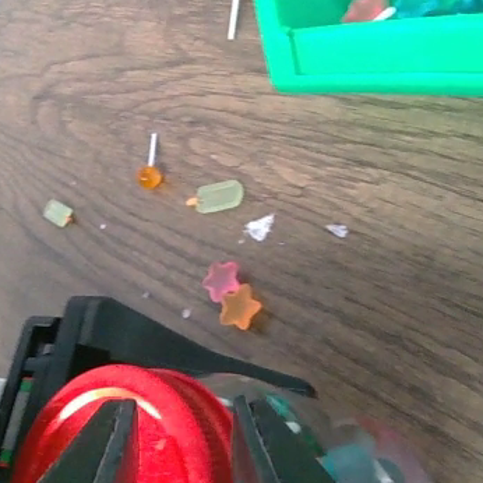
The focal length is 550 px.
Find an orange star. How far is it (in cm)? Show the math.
Location: (240, 307)
Endpoints: (220, 322), (254, 300)
Size in the image = sqrt((254 - 220)**2 + (322 - 300)**2) = 40 px
True size ~ 2.0 cm
Depth = focal length * true size / size in the image = 550 * 2.0 / 40 = 27.5 cm
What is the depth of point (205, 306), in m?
0.282
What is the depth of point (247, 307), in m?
0.259
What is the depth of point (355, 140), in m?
0.256
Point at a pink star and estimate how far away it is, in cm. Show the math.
Location: (222, 282)
Endpoints: (219, 263), (222, 298)
Size in the image = sqrt((222 - 219)**2 + (298 - 263)**2) = 35 px
True size ~ 1.8 cm
Depth = focal length * true size / size in the image = 550 * 1.8 / 35 = 28.3 cm
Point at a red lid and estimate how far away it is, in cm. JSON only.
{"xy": [179, 423], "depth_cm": 10.6}
